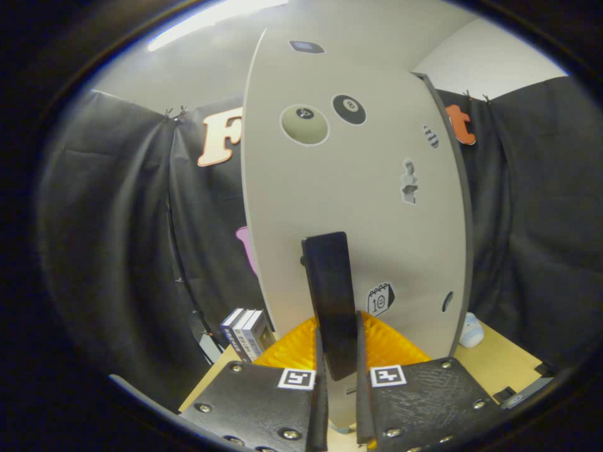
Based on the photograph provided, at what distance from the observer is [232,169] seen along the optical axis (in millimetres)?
748

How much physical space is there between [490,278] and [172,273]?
55.88 inches

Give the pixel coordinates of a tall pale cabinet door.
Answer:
[363, 207]

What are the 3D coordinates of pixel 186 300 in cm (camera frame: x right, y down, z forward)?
(-57.0, 38.6, 81.5)

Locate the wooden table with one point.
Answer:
[501, 361]

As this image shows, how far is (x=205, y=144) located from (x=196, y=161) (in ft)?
0.281

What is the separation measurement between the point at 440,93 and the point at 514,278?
967mm

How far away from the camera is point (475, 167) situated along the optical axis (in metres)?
0.535

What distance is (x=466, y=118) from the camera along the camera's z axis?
19.92 inches

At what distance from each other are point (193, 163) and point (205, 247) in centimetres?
41.3

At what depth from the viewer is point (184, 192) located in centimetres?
78.7

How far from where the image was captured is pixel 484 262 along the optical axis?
1.871 ft

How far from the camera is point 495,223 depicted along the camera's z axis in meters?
0.539

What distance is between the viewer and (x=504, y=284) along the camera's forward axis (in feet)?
1.772

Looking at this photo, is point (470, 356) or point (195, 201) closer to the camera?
point (470, 356)

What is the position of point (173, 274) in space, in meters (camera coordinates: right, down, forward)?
(-0.615, 0.240, 0.808)

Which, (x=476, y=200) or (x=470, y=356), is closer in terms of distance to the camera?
(x=470, y=356)

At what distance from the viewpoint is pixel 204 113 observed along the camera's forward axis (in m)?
0.748
